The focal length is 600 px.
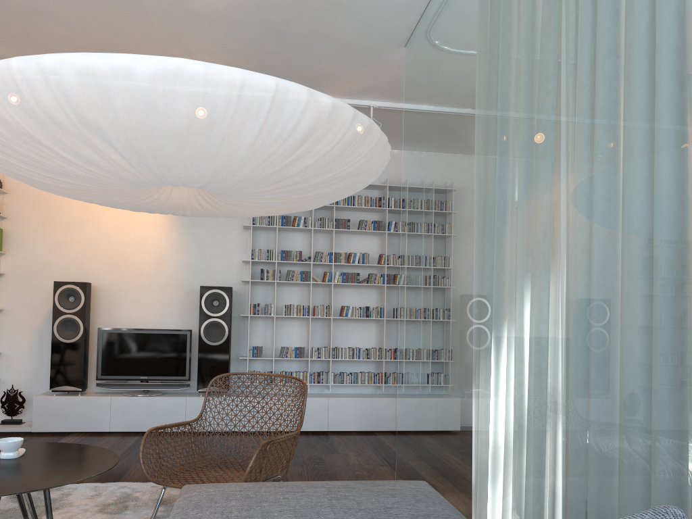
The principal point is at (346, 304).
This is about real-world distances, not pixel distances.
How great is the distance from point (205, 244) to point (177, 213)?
3402 millimetres

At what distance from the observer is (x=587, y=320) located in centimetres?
162

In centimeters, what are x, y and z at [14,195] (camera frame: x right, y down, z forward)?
(-305, -100, 550)

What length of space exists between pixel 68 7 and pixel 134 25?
36 centimetres

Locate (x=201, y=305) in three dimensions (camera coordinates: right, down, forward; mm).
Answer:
(-1313, 12, 5413)

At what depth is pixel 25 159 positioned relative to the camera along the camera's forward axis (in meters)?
1.75

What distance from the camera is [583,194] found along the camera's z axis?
5.44ft

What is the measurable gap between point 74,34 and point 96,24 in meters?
0.23

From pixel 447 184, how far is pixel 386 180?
9.97ft

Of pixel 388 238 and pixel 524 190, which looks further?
pixel 388 238

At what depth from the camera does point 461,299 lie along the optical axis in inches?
103

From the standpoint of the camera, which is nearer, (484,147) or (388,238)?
(484,147)

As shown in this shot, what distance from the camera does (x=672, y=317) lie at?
50.8 inches

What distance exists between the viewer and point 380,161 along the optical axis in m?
2.02

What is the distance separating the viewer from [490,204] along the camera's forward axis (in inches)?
91.2

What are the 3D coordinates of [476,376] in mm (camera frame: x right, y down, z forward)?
(528, 289, 2414)

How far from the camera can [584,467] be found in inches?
63.6

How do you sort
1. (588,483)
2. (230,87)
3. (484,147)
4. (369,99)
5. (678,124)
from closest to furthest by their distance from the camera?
1. (678,124)
2. (230,87)
3. (588,483)
4. (484,147)
5. (369,99)

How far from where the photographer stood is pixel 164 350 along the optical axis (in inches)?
216

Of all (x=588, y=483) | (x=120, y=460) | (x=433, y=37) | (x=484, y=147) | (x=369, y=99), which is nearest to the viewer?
(x=588, y=483)

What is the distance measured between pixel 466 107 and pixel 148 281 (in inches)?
155

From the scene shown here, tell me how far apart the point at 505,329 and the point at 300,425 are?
1.46 metres

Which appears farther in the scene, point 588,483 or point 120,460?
point 120,460
